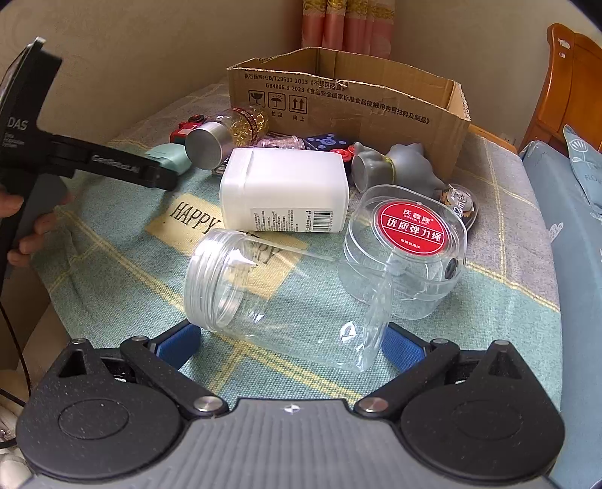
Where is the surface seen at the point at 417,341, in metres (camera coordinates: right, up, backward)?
(0.051, -0.034, -0.102)

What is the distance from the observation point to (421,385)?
0.063 meters

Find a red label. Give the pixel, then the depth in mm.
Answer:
[406, 248], 142 mm

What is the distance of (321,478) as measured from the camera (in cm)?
3.6

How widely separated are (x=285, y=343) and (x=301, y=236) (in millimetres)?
81

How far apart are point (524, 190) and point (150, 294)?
0.426 metres

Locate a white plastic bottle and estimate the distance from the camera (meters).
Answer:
[282, 188], 0.173 meters

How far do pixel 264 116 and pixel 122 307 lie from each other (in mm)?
224

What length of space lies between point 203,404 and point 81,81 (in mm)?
404

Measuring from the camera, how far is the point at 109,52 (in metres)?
0.243

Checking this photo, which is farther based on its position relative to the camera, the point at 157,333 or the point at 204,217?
the point at 204,217

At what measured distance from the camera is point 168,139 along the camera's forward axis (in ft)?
0.974

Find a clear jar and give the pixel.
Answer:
[278,293]

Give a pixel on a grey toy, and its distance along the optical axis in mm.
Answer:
[399,169], 201 mm

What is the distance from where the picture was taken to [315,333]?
15.4 centimetres

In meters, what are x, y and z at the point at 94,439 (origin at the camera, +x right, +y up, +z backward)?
(-0.039, -0.036, -0.036)

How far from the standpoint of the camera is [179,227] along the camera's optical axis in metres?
0.203

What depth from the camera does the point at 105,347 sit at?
0.138 metres

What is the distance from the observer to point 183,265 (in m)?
0.181

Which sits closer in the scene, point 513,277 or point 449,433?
point 449,433

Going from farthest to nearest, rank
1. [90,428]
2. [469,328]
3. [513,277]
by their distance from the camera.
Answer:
[513,277]
[469,328]
[90,428]
